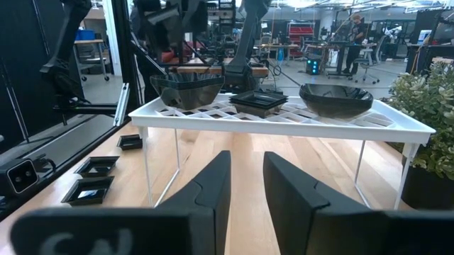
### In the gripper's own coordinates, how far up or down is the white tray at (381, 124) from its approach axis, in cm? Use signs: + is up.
-4.0

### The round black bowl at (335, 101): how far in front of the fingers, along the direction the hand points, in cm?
18.3

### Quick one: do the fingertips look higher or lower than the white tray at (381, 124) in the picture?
lower

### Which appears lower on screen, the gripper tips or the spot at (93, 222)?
the spot at (93, 222)

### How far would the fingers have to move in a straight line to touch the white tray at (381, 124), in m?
0.254

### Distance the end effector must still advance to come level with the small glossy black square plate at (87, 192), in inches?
8.4

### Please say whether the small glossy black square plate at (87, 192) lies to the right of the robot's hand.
no

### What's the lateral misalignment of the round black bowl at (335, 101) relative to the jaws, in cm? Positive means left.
-12.3

